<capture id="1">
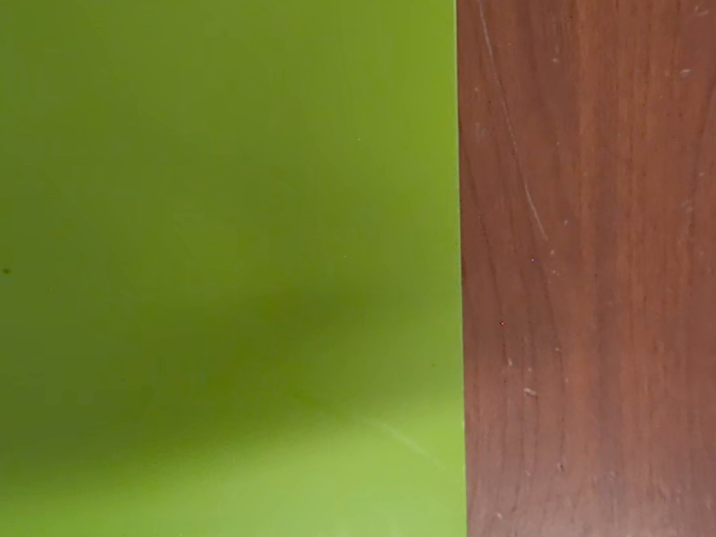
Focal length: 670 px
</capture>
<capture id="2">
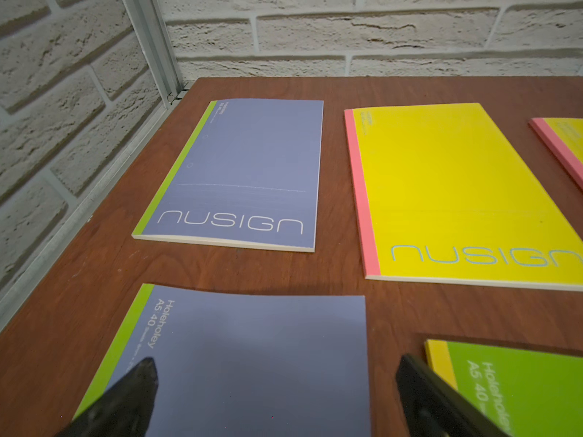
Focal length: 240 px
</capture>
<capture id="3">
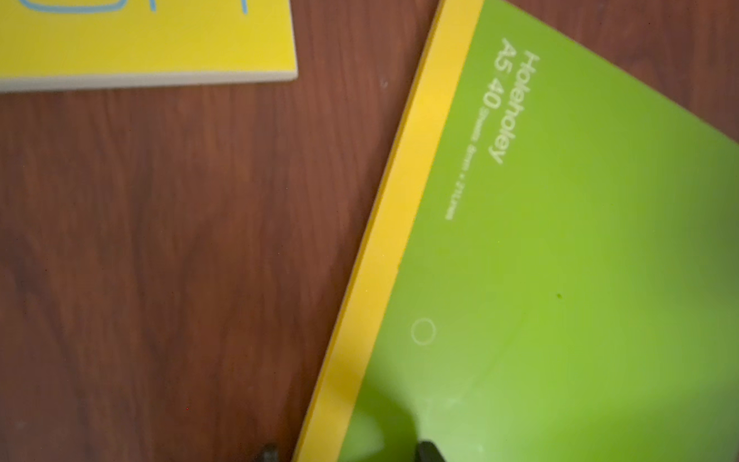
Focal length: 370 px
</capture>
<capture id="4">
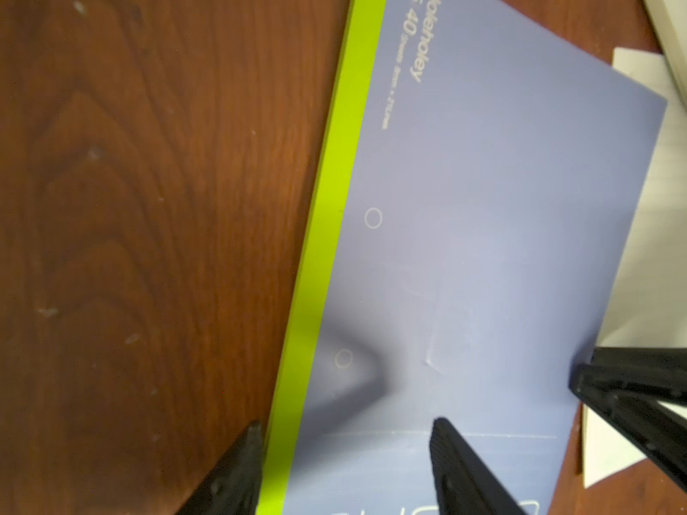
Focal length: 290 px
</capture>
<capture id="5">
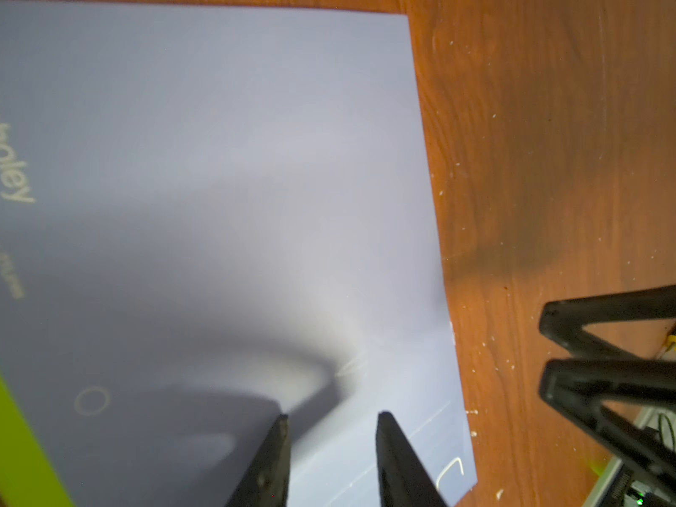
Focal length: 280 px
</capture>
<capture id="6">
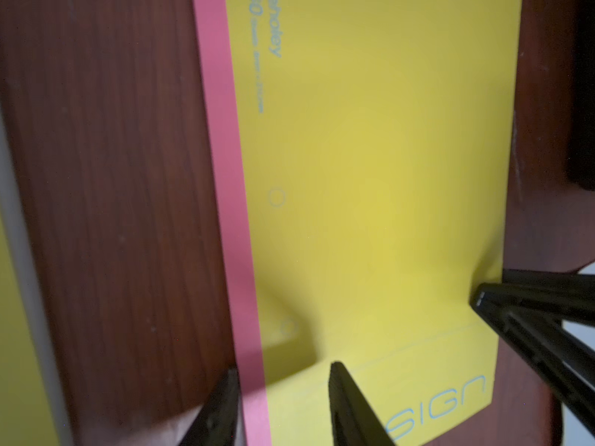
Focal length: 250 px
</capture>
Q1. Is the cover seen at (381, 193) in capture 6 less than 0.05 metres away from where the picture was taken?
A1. No

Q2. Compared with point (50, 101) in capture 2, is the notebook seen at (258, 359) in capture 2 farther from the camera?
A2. No

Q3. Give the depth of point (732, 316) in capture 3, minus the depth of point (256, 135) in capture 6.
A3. 0.044 metres

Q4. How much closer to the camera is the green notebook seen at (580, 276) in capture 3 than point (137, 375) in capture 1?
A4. 0.041 metres

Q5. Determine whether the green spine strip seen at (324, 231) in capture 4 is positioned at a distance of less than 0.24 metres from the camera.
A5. Yes

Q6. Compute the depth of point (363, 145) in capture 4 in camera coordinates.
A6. Around 0.098 metres

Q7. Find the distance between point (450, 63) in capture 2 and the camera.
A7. Around 0.362 metres

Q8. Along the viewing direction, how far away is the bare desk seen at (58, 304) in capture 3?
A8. Around 0.082 metres

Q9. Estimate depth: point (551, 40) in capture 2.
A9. Around 0.333 metres

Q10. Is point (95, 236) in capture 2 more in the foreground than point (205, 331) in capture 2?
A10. No

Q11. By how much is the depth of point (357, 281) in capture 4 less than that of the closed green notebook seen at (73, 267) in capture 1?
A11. 0.047 metres

